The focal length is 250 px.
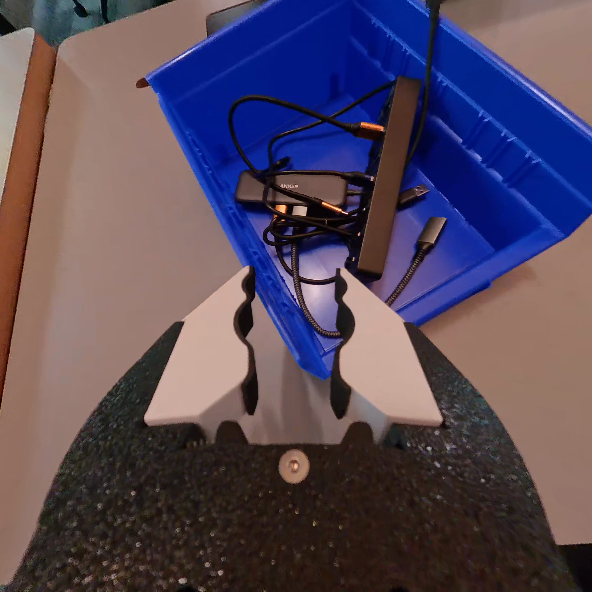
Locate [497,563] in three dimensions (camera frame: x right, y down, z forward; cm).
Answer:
(3.1, 4.2, 3.9)

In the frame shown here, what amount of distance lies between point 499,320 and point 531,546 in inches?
8.83

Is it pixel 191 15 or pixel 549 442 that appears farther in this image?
pixel 191 15

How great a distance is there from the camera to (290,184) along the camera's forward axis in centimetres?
26.2

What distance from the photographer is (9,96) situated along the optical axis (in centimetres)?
37.4

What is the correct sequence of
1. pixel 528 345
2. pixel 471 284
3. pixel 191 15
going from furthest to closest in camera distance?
pixel 191 15, pixel 528 345, pixel 471 284

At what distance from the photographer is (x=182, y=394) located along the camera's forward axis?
68mm

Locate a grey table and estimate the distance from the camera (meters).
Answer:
(112,256), 0.303 meters

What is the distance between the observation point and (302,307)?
238mm

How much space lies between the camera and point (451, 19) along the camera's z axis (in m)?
0.312

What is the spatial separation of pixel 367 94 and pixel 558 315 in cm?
27.2

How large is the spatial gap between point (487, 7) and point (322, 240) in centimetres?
36.6

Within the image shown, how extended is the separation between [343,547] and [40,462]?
363 millimetres

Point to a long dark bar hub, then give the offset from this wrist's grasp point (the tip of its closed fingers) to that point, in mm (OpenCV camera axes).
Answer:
(386, 179), offset (72, -79, 47)

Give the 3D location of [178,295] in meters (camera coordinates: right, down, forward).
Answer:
(-0.131, -0.001, 0.276)

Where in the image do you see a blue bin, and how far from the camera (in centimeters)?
(512,179), 18.8 centimeters

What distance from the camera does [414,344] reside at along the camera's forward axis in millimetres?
85

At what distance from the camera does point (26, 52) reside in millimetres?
395

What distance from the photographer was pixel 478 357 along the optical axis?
0.214 metres

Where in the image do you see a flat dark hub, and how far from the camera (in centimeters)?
(252, 187), 27.2 centimeters
